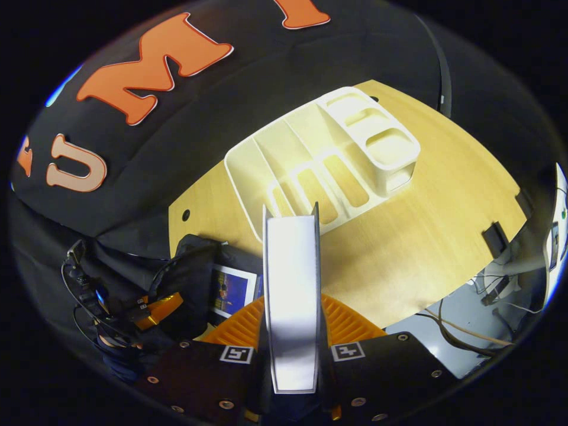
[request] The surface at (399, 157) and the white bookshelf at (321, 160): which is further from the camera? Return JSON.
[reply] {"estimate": "white bookshelf at (321, 160)"}
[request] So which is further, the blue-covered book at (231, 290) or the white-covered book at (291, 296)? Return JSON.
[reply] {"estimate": "blue-covered book"}
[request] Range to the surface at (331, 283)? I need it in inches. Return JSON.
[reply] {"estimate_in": 14.7}
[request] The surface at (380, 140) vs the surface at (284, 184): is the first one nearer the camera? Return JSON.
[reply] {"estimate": true}
